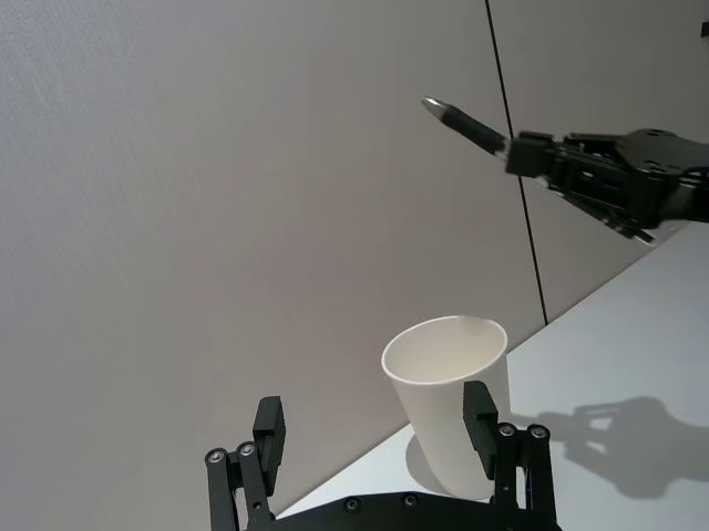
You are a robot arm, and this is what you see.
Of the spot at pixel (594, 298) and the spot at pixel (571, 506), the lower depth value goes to the spot at pixel (571, 506).
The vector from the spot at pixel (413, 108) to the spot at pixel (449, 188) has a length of 8.1 cm.
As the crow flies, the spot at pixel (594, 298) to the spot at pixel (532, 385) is 18.9 cm.
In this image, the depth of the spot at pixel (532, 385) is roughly 40.6 cm.
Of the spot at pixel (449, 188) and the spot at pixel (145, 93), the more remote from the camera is the spot at pixel (449, 188).
